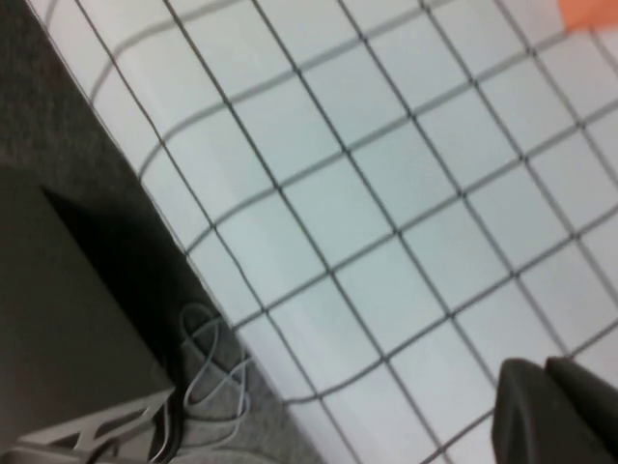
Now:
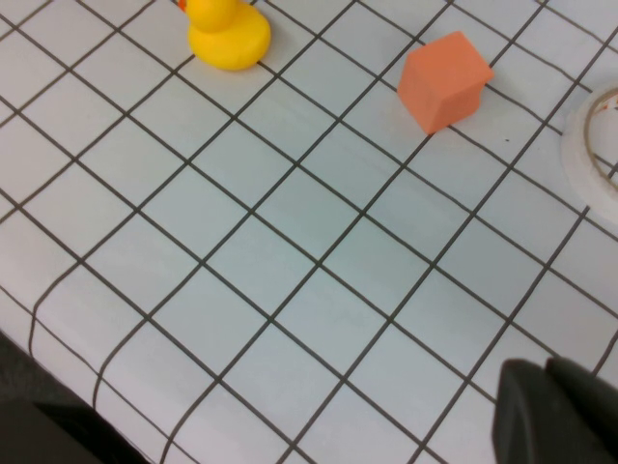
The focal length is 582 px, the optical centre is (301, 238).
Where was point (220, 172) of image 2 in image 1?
out of view
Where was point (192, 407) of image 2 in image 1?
[245, 203]
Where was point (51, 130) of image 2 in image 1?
out of view
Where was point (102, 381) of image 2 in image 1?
[163, 146]
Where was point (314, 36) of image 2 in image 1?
out of view
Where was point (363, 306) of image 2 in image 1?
[440, 171]
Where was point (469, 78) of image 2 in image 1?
out of view
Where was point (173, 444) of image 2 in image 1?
[214, 230]
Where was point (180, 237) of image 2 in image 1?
[282, 32]
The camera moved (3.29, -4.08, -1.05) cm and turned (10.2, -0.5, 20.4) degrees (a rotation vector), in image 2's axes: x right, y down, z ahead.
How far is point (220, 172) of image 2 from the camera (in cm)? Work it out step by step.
Same point in image 1: out of view, so can't triangulate
Estimated depth: about 33.4 cm
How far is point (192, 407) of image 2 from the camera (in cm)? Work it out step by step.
Same point in image 1: (245, 203)
Lens distortion: small
With the camera's turn undone = (245, 203) rotated by (-10.2, 0.5, -20.4) degrees = (259, 326)
Disparity in y = 326 - 407 = -81 px
Pixels from centre = 326 - 238 = 88 px
Depth = (focal length * move down - pixels from centre * move ahead) / disparity = (582 * (-4.08) - 88 * (-1.05)) / (-81) = (-2374.56 - (-92.4)) / (-81) = -2282.16 / (-81) = 28.2 cm
